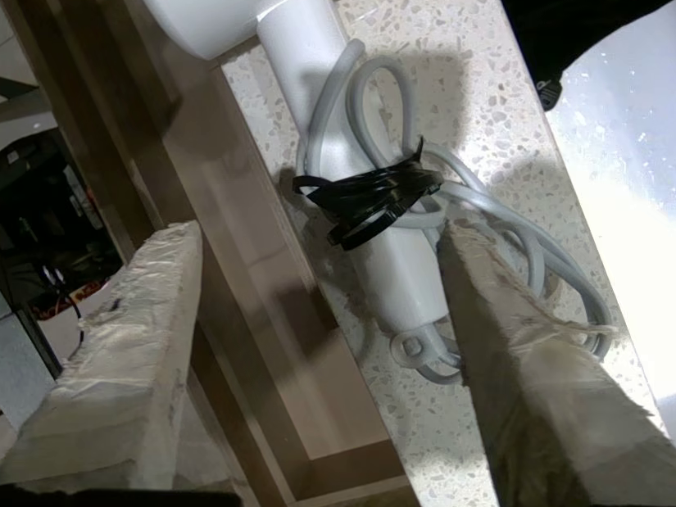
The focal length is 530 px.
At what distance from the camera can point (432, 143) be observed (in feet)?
0.817

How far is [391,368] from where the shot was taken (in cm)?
28.7

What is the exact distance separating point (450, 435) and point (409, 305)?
10.6cm

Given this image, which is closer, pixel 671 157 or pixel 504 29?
pixel 504 29

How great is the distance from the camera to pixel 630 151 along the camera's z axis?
1.237 feet

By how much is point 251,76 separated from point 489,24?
116 mm

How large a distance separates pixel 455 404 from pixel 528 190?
11.6 centimetres

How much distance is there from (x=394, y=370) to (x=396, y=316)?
7.1cm

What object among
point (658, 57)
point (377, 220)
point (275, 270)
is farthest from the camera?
point (275, 270)

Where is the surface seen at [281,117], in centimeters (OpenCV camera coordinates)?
(-3.0, -6.9, 27.1)

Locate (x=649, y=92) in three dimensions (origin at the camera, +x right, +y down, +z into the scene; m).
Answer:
(0.204, -0.106, 0.375)

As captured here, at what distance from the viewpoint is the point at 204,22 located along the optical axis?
0.219 metres

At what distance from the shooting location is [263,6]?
0.222m

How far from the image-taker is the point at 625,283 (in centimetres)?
38.0

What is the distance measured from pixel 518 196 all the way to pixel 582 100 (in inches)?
6.05

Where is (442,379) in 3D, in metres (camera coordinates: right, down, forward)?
(0.045, 0.057, 0.239)

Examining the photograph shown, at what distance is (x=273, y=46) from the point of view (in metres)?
0.227

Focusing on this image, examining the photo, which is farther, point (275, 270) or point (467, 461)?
point (275, 270)

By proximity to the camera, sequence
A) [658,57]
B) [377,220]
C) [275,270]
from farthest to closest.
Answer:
[275,270] → [658,57] → [377,220]

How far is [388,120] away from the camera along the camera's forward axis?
0.246 metres

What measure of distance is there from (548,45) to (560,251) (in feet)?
0.585

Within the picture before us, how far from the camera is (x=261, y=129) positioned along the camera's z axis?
0.900 ft

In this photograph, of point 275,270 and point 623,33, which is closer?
point 623,33
